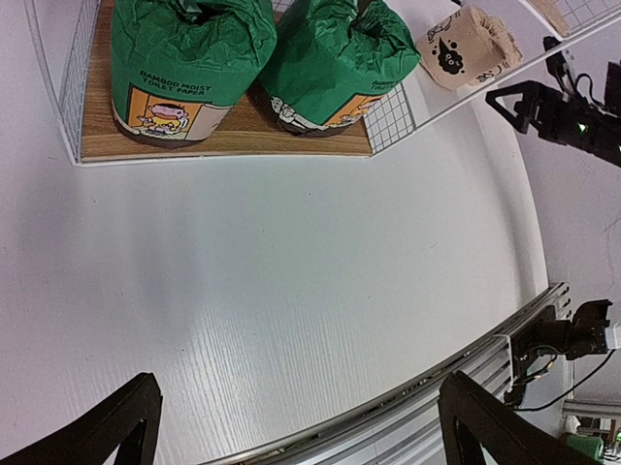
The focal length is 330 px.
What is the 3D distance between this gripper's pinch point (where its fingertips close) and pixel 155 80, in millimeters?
173

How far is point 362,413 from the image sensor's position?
0.985 ft

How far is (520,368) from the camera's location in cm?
43.2

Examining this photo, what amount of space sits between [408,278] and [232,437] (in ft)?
0.820

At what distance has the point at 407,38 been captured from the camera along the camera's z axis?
24.4 centimetres

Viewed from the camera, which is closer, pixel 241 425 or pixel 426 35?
pixel 241 425

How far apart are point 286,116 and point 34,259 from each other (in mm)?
240

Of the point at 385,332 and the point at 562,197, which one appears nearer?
the point at 385,332

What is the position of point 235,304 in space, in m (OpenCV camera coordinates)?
(-0.055, 0.065, 0.267)

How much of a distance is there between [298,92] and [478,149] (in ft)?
1.293

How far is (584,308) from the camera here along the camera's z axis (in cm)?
38.6

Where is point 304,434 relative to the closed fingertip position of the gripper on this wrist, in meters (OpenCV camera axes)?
(0.003, 0.143, 0.177)

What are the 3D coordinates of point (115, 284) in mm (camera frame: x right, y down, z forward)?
(-143, 44, 225)

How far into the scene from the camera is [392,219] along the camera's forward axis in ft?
1.200

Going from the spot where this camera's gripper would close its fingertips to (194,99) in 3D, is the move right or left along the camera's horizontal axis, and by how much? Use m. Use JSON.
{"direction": "left", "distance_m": 0.065}

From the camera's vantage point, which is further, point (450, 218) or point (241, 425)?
point (450, 218)

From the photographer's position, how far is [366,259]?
33.8 centimetres

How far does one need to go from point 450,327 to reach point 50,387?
1.432ft

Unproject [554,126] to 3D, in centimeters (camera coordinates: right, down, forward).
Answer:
(31.1, -12.4, 31.0)

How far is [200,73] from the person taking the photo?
16.2cm

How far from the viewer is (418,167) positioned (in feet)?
1.336

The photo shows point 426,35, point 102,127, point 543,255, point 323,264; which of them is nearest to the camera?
point 102,127

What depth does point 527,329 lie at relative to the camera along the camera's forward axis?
457 mm

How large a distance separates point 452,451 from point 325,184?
0.914 ft

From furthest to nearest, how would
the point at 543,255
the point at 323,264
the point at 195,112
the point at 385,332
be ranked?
1. the point at 543,255
2. the point at 385,332
3. the point at 323,264
4. the point at 195,112

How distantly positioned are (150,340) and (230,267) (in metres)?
0.090

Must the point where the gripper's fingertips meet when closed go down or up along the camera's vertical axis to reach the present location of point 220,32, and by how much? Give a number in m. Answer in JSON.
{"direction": "up", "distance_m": 0.162}
